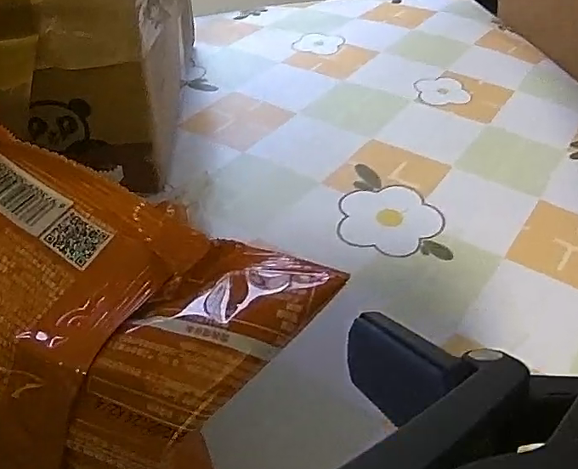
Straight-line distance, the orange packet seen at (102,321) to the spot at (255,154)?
234 mm
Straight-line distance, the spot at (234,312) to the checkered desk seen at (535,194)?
239 mm
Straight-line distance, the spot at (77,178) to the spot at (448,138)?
262 mm
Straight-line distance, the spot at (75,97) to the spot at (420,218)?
189 mm
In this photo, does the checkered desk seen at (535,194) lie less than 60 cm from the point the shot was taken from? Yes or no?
yes
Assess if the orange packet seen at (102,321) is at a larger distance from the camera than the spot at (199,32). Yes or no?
no
